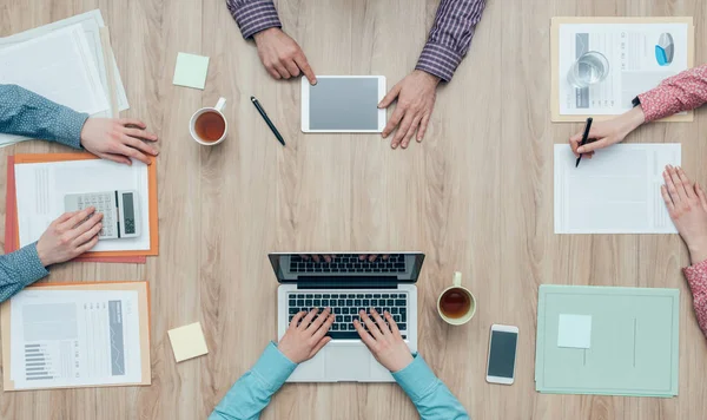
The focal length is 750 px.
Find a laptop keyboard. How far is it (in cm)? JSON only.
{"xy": [350, 308], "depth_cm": 169.5}
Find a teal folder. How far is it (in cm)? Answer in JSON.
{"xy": [607, 341], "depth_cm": 171.5}
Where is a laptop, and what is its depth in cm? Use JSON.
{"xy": [345, 303], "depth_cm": 169.5}
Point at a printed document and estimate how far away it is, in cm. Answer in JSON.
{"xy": [77, 181], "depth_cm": 172.4}
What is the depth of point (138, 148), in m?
1.71
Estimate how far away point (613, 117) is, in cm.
171.9
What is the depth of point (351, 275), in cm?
166.7
